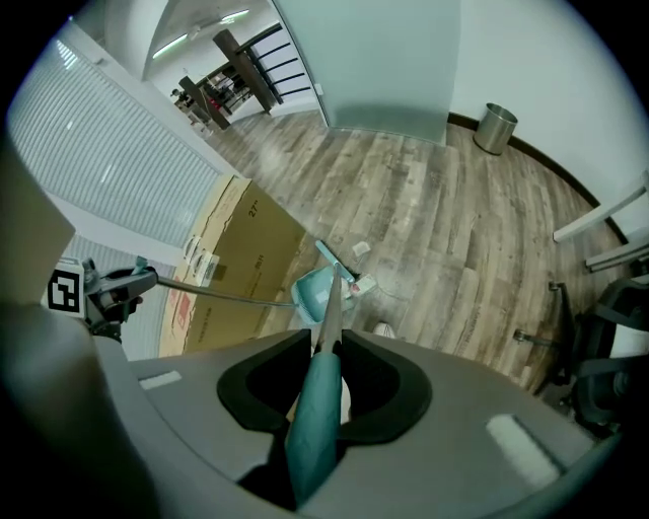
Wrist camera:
Q1. Can you see the dustpan?
A1. Yes.

